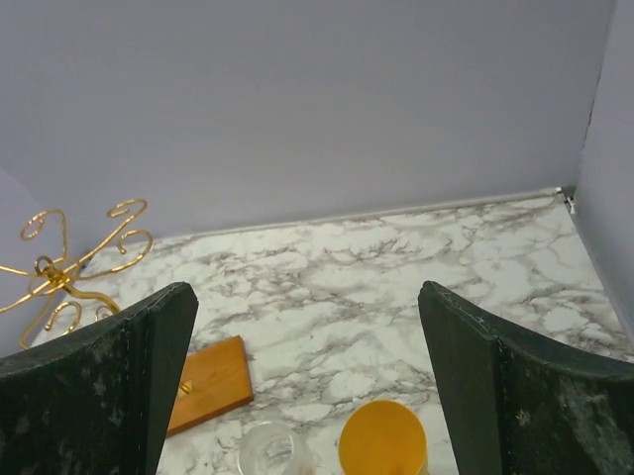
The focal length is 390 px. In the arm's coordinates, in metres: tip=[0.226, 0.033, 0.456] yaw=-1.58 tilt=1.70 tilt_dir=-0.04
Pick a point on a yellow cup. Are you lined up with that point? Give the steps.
Yellow cup: pixel (383, 440)
Where the gripper would land, going straight down: below the image
Gap right in the image: about -0.011 m
Gap up in the image: about 0.058 m
Image right, in the arm's axes = (cos(yaw), sin(yaw)) = (cos(-1.58), sin(-1.58)) = (-0.009, -1.000)
Image up, in the arm's axes = (-sin(yaw), cos(yaw)) = (1.000, -0.009)
Move = gap right * image right + gap up * image up = -0.011 * (-0.009, -1.000) + 0.058 * (1.000, -0.009) = (0.058, 0.010) m
New position = tip + move = (0.226, 0.033) + (0.058, 0.010) = (0.284, 0.043) m
Length of the move = sqrt(0.058^2 + 0.010^2) = 0.059 m
Lined up (within 0.02 m)? 0.059 >= 0.02, so no
